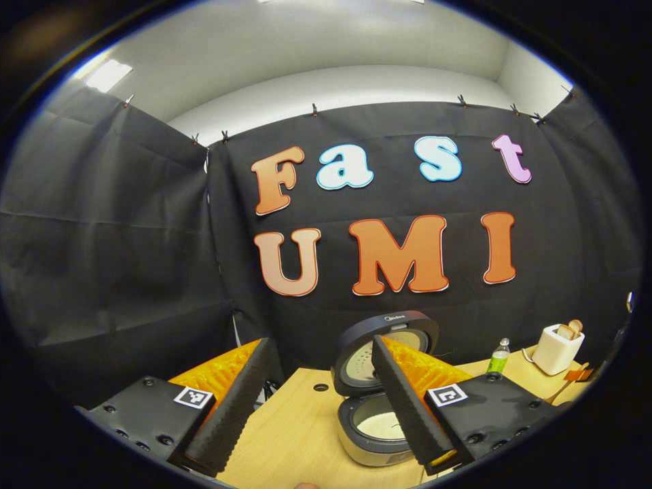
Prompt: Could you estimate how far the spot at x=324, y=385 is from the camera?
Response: 66.7cm

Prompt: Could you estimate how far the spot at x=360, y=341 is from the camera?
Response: 32.9cm

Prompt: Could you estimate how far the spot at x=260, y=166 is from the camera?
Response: 95.2cm

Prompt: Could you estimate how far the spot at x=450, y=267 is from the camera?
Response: 69.8cm

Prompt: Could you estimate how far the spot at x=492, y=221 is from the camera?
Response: 65.2cm

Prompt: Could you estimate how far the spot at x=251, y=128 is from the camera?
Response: 100.7cm

